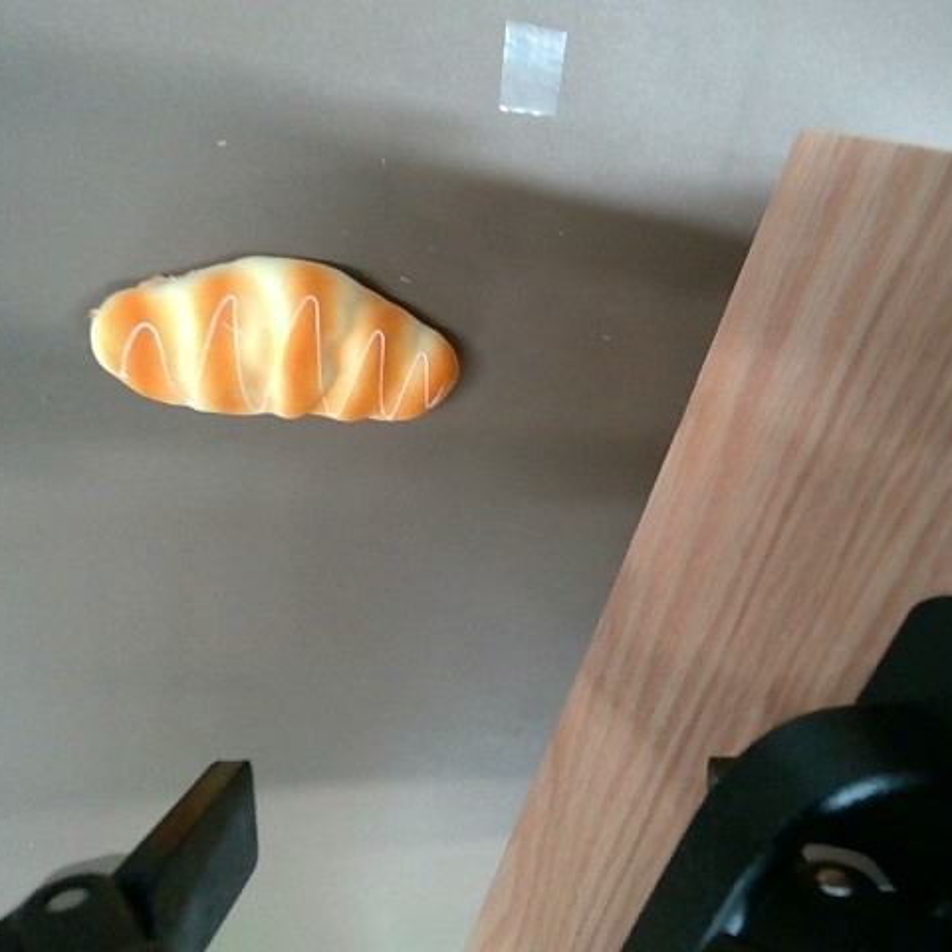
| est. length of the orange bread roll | 0.13 metres |
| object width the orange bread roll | 0.06 metres |
